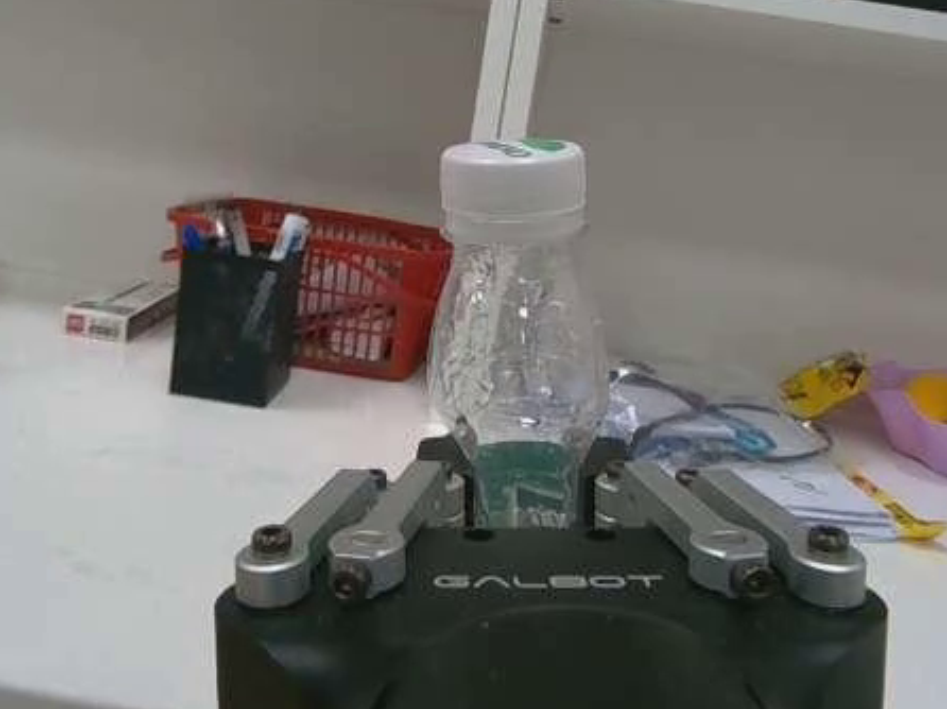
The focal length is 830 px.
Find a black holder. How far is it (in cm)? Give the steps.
Position in the image: (236, 300)
Endpoints: (230, 402), (243, 258)
Span in pixels = √((243 − 230)² + (402 − 258)²) = 145 px
Real span ≈ 10.5 cm
Depth = focal length × real span ÷ span in pixels = 830 × 10.5 ÷ 145 = 60.1 cm
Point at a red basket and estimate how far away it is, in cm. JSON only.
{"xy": [372, 274], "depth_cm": 66.0}
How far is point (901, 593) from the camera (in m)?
0.469
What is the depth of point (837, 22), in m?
0.554
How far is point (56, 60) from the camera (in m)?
0.844
